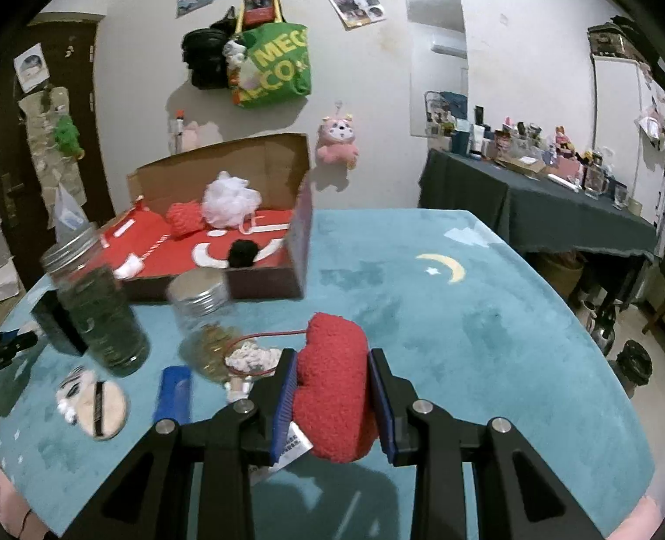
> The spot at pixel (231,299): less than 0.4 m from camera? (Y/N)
Y
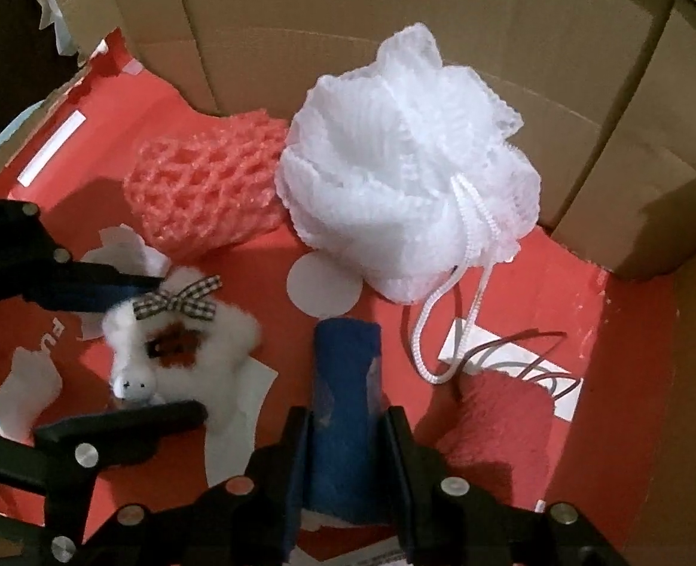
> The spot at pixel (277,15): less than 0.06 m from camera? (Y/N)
N
